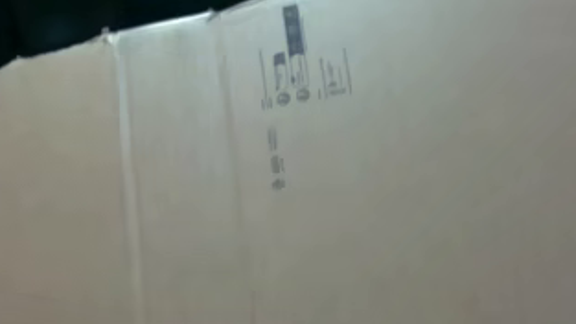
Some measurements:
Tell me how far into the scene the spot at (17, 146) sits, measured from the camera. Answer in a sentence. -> Relative to the camera, the spot at (17, 146) sits at a depth of 78.4 cm.
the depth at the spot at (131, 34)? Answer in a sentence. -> From the viewpoint of this photo, the spot at (131, 34) is 77.8 cm away.
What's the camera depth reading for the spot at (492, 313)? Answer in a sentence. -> The spot at (492, 313) sits 64.1 cm from the camera.
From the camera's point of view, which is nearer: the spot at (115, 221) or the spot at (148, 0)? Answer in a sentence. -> Between the spot at (115, 221) and the spot at (148, 0), the one closer to the camera is the spot at (115, 221).
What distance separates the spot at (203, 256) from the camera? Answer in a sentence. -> The distance between the lens and the spot at (203, 256) is 70.8 cm.
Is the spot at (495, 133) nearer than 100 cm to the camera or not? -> Yes
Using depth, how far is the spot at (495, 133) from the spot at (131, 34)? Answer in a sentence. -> Measured point to point, the spot at (495, 133) and the spot at (131, 34) are 46.7 cm apart.
